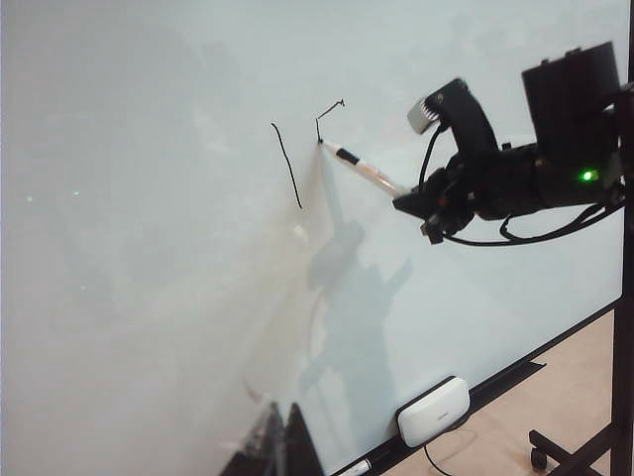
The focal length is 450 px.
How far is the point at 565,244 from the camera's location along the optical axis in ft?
2.598

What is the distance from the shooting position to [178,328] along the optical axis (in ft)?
1.647

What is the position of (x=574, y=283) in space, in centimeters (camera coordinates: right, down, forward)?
(45.5, 8.0, 82.8)

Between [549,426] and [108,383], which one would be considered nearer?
[108,383]

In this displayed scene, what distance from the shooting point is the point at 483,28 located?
0.603 metres

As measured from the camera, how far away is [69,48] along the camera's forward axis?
39.8 centimetres

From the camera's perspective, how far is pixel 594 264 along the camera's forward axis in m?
0.846

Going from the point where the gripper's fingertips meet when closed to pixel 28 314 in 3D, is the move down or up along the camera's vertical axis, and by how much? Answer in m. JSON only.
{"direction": "down", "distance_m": 0.034}

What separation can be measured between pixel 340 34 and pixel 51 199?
346 mm

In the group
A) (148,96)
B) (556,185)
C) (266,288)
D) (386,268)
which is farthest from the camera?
(386,268)

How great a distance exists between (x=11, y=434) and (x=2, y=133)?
0.293 m

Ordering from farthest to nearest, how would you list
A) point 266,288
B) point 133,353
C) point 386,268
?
point 386,268, point 266,288, point 133,353

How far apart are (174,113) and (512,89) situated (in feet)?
1.558

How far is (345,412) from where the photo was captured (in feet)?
2.098

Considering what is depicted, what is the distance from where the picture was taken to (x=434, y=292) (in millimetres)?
670

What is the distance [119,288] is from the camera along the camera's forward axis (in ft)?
1.521

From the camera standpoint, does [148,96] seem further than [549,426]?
No

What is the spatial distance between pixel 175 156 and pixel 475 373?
1.920 ft

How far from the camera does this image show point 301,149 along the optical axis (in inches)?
20.54

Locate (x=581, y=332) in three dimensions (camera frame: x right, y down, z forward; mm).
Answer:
(1067, 390, 1888)

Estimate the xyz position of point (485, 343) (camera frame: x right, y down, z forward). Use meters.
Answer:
(0.267, 0.174, 0.750)

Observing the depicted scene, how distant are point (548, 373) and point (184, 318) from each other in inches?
63.75

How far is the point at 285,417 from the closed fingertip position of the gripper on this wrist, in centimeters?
53.9

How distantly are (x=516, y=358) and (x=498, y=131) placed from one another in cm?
40.2

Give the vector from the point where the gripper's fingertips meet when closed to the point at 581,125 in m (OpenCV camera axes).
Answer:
(0.191, -0.118, 0.225)

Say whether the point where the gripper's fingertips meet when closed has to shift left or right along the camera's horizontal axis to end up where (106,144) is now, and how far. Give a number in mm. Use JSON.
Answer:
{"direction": "left", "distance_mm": 199}

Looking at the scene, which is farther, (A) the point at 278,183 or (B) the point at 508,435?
(B) the point at 508,435
